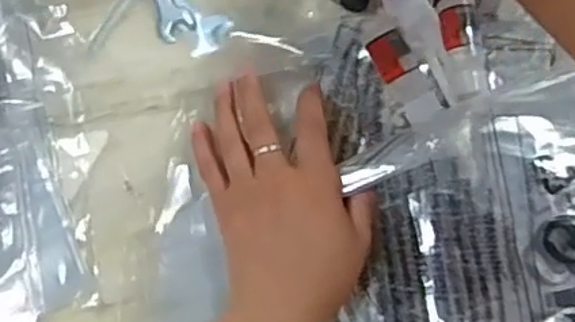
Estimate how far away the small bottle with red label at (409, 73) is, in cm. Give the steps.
Opposite edges: (376, 34), (428, 120)
Physical size ≈ 6.6 cm
Size in pixels = sqrt((428 - 376)^2 + (120 - 34)^2) = 100 px
Focal length ≈ 760 px
Distance from the camera = focal length * physical size / size in pixels = 760 * 6.6 / 100 = 50.2 cm
